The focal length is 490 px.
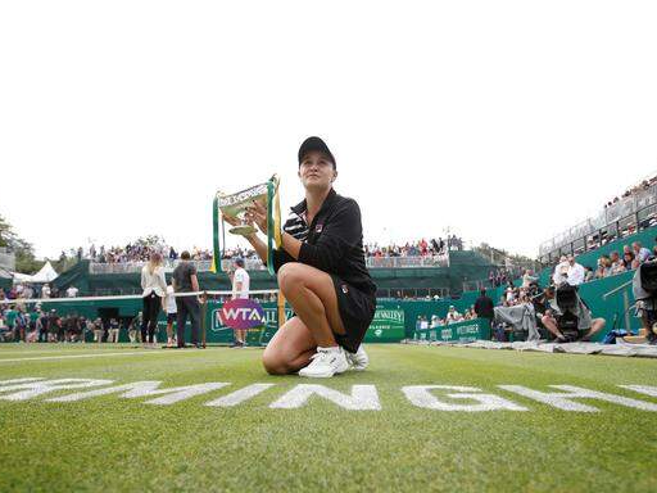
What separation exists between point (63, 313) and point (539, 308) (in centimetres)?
2218

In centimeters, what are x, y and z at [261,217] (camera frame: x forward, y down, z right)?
(320, -19, -44)

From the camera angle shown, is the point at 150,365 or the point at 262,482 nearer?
the point at 262,482

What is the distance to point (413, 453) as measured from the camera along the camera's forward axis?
1.24 m

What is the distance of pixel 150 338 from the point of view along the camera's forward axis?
9.86 metres

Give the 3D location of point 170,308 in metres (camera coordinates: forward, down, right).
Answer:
(11.42, 1.46, -3.71)

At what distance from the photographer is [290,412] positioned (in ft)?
6.12

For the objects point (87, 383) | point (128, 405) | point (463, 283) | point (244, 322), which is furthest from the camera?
point (463, 283)

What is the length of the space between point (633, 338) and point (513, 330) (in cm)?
410

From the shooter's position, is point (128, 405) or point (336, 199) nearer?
point (128, 405)

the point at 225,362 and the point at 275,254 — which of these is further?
the point at 225,362

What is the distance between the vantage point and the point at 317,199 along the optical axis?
377cm

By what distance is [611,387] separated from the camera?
9.22 feet

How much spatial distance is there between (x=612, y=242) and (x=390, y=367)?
1474 centimetres

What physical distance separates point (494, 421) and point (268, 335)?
17.5m

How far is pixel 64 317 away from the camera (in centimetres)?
2351

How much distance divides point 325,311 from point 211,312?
1680cm

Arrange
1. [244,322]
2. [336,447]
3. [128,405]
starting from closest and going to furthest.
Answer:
[336,447]
[128,405]
[244,322]

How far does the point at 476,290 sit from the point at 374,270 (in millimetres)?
7492

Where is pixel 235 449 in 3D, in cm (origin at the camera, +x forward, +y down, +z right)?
(128, 53, -24)

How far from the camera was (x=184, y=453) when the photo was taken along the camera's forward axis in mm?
1234

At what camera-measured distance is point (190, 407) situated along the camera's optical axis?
1.97m

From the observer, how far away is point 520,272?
991 inches
